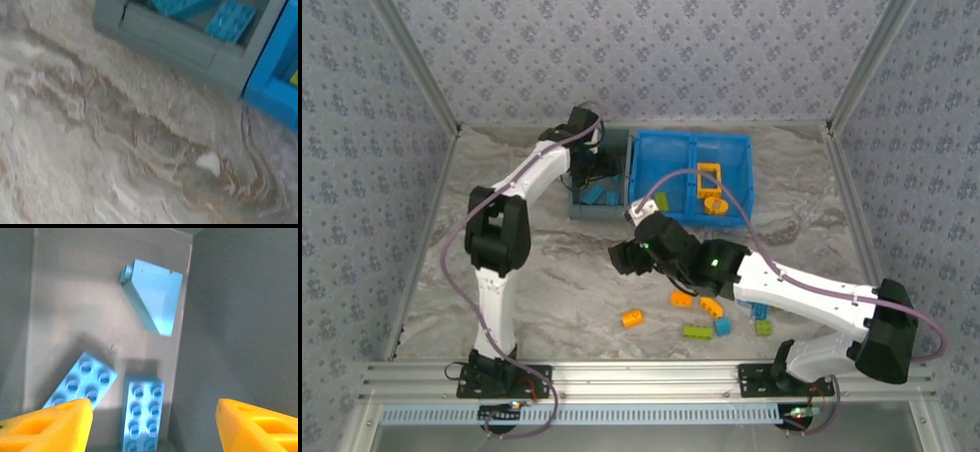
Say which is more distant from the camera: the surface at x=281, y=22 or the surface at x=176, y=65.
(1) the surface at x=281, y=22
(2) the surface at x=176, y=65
2
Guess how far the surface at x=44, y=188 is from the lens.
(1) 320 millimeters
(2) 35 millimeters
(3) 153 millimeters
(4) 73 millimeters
1
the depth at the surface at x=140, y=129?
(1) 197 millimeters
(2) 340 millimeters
2
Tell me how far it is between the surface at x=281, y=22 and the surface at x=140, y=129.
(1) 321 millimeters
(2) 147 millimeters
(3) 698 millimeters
2
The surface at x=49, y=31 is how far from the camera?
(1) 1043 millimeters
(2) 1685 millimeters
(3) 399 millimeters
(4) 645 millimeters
3
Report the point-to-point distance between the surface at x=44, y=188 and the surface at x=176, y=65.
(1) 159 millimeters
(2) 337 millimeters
1
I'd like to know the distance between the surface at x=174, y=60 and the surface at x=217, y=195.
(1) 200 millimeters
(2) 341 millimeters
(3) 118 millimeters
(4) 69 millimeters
3
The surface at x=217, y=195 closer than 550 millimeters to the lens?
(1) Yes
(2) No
1
